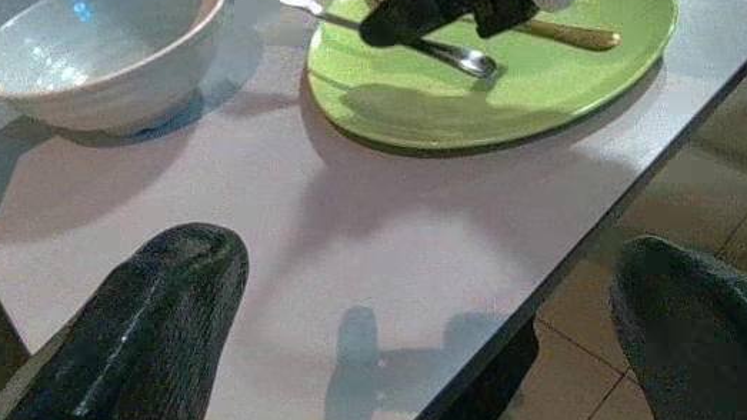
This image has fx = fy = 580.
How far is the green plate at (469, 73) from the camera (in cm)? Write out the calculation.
Real span ≈ 20.4 cm
Endpoints: (316, 101), (668, 38)
Span in pixels = √((668 - 316)² + (101 - 38)²) = 358 px
Distance from the camera = focal length · real span / span in pixels = 580 · 20.4 / 358 = 33.1 cm
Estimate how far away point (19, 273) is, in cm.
30.2
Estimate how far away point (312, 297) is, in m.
0.259
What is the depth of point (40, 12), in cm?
38.4
